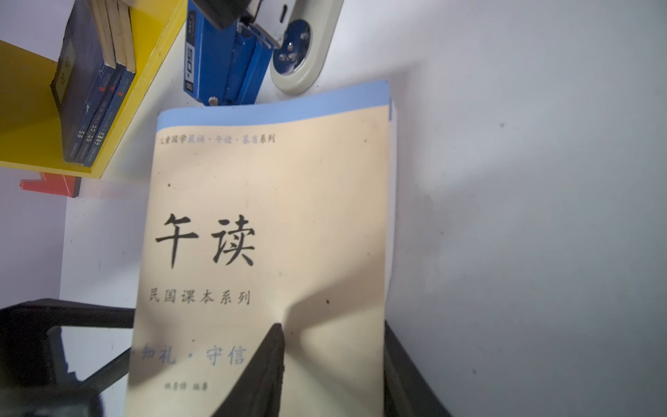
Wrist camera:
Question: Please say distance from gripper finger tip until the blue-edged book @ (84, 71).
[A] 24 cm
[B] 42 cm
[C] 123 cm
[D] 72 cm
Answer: [B] 42 cm

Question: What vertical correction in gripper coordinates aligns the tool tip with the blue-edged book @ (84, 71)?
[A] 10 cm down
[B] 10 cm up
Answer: [B] 10 cm up

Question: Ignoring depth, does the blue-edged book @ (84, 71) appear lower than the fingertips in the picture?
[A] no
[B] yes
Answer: [A] no

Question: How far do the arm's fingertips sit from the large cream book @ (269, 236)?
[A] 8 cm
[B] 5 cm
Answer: [B] 5 cm

